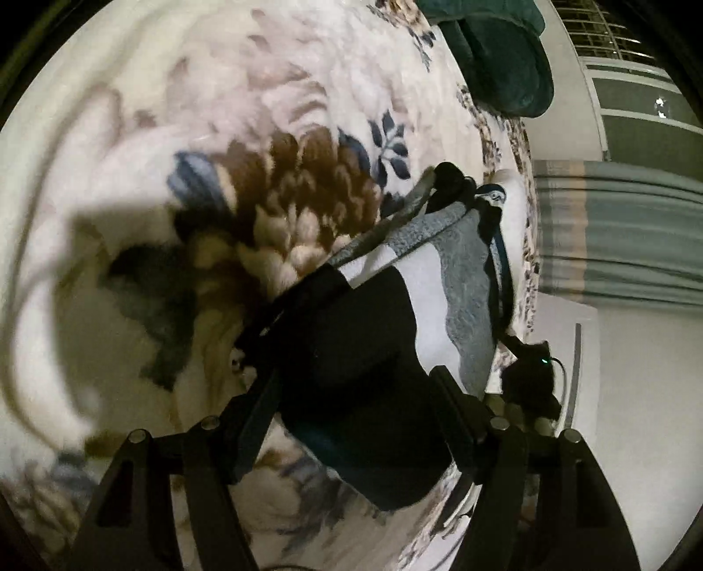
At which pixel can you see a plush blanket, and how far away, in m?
(175, 131), 0.078 m

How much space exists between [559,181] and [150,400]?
5.329 feet

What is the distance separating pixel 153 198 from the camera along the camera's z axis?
0.079 meters

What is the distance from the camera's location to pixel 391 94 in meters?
0.185

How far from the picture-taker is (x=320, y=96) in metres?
0.131

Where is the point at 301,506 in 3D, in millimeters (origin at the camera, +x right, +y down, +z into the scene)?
(-37, 151, 149)

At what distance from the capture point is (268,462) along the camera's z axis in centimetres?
12.9

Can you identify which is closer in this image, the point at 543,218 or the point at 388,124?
the point at 388,124

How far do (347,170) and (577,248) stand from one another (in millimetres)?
1633

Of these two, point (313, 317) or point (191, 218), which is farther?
point (313, 317)

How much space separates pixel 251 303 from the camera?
0.119 metres

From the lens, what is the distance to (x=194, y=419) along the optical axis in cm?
9.8

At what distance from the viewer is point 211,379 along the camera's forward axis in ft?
0.347

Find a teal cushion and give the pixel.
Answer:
(497, 56)

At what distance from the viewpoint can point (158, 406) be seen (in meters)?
0.086

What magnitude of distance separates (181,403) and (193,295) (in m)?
0.049

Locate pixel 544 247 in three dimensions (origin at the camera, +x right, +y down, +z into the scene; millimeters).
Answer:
(1129, -301, 1278)

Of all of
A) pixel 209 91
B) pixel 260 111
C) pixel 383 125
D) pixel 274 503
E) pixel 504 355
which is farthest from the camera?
pixel 504 355

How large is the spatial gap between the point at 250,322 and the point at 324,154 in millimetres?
102
